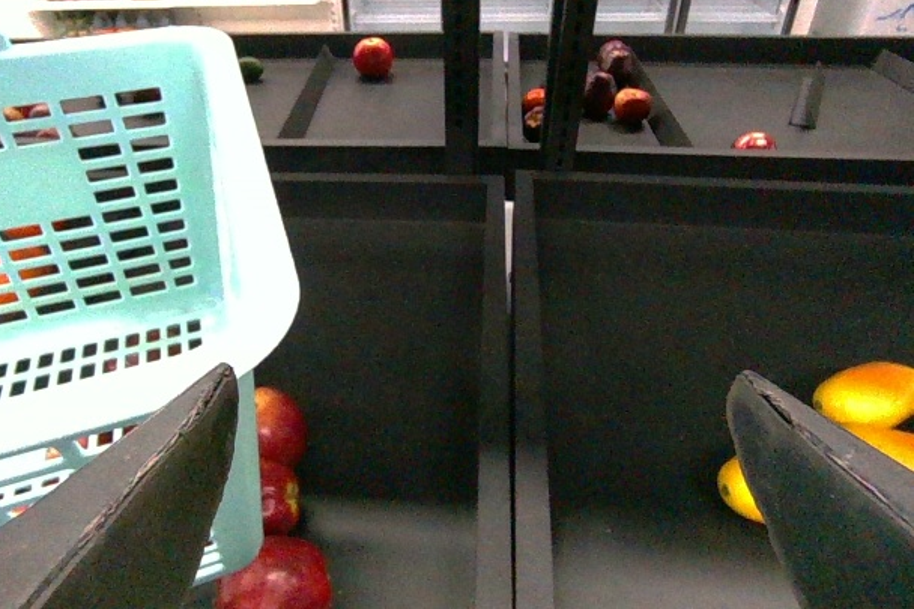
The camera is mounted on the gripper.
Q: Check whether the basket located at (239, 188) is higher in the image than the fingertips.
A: Yes.
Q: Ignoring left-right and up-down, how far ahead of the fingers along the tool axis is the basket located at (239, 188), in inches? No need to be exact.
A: Approximately 6 inches.
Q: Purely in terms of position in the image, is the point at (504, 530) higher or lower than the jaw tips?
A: In the image, the point at (504, 530) appears lower than the jaw tips.
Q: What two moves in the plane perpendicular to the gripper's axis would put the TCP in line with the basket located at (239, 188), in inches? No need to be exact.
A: The in-plane displacement from the gripper axis to the basket located at (239, 188) amounts to 3 inches left and 1 inch down.
